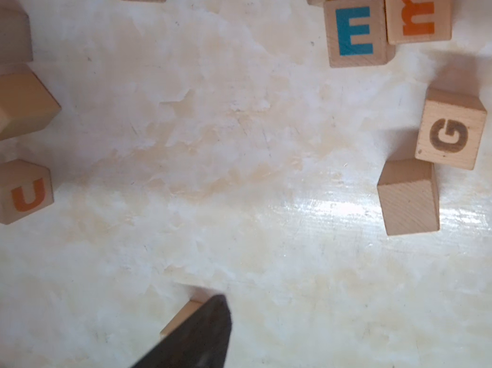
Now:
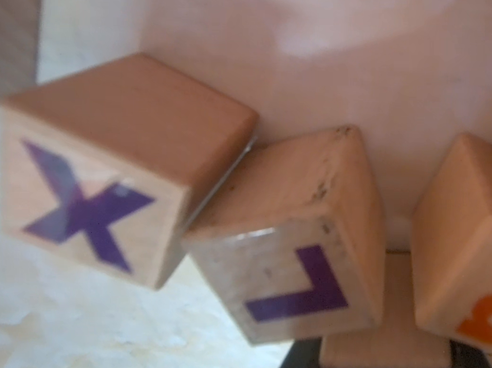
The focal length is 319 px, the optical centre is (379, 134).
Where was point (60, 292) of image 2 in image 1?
[207, 71]
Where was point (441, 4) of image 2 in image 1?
out of view
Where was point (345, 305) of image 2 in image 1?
out of view
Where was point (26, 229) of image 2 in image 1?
out of view
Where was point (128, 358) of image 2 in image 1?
[236, 125]
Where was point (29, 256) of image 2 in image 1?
[196, 45]
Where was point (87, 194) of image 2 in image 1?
out of view
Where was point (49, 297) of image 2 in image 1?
[201, 76]
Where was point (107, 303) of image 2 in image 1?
[230, 77]
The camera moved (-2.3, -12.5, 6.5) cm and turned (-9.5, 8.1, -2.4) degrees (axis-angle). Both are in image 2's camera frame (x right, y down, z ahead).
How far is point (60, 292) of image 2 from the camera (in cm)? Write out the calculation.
Match in image 1: (207, 71)
Lens distortion: small, but non-square pixels can throw off triangulation
Depth ≈ 11.1 cm
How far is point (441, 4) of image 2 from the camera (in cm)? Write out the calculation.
Match in image 1: out of view, so can't triangulate
Depth ≈ 6.7 cm
